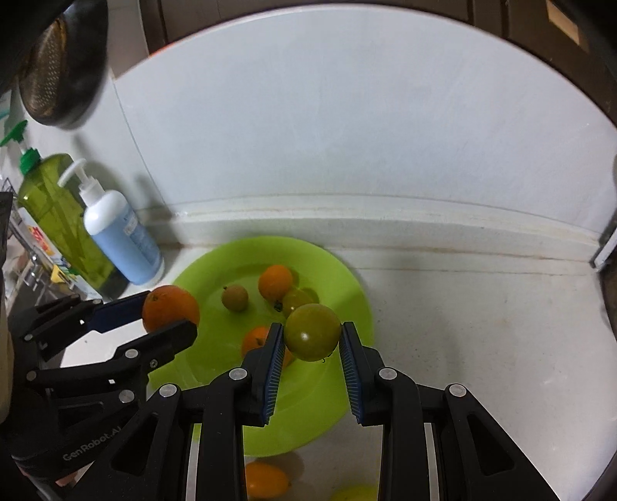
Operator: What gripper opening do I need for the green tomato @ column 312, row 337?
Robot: Somewhere near 1.1 in.
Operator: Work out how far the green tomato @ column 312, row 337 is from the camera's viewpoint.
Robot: Maybe 4.2 in.
